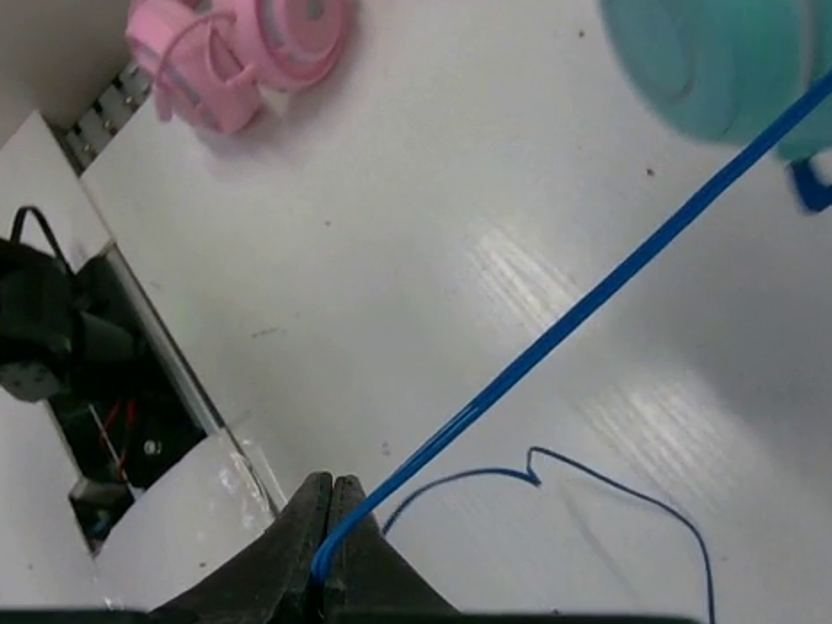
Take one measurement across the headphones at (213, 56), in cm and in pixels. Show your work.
True span ≈ 14.3 cm
Endpoints: (134, 56), (340, 56)
Span in pixels = 340 - 134 = 206 px
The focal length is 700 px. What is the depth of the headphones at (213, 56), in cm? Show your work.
Distance = focal length · true span / span in pixels = 700 · 14.3 / 206 = 48.6 cm
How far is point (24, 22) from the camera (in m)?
0.59
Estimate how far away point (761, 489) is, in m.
0.34
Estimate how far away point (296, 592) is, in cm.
8.4
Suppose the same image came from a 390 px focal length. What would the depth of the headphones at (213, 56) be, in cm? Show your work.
Distance = focal length · true span / span in pixels = 390 · 14.3 / 206 = 27.1 cm
